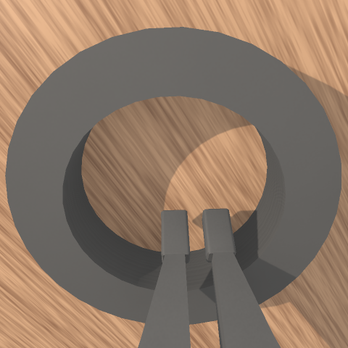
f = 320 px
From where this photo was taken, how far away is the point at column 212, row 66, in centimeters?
9.0 cm

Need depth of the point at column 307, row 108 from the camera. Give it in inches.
3.8 in

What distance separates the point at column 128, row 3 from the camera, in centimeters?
10.5 cm

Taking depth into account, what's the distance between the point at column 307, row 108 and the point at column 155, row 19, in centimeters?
5.8 cm

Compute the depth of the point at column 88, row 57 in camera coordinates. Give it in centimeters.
9.0 cm

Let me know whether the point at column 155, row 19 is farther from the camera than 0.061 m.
Yes

